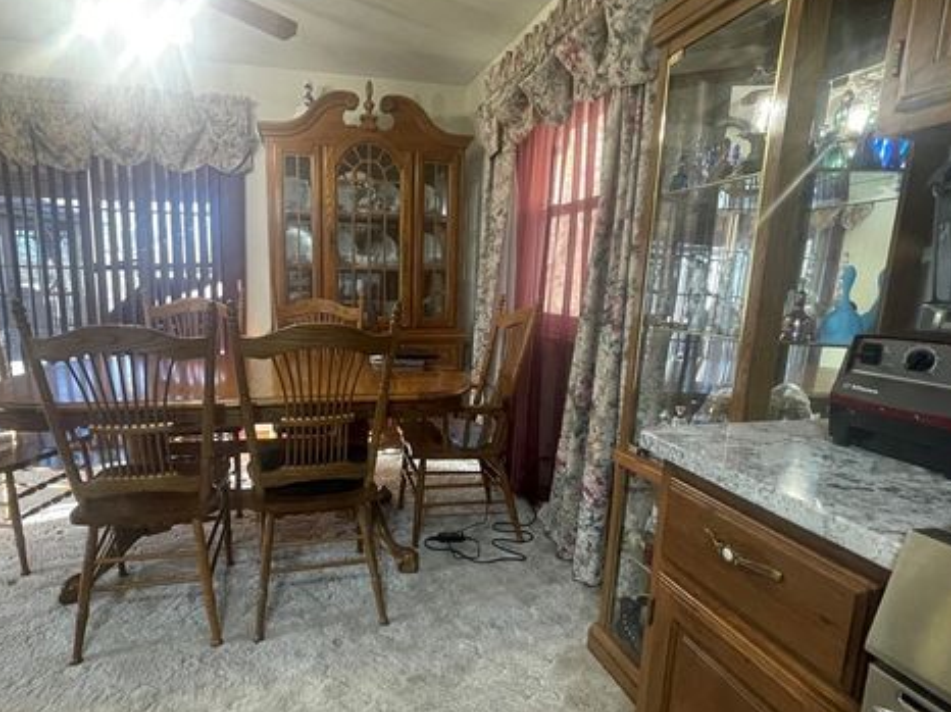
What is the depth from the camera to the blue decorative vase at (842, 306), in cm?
127.6
